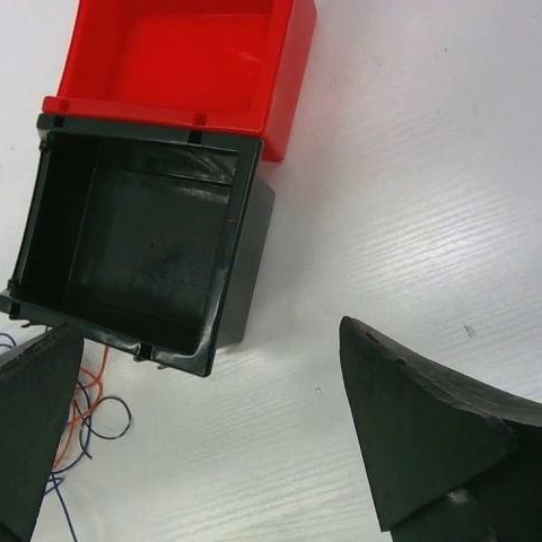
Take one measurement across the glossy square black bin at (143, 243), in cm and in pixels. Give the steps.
True size ≈ 11.6 cm
Opposite edges: (113, 345), (164, 128)
Apparent size = √((164 - 113)² + (345 - 128)²) = 223 px
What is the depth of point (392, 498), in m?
0.10
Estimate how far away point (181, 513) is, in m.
0.29
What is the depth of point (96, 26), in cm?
31.1
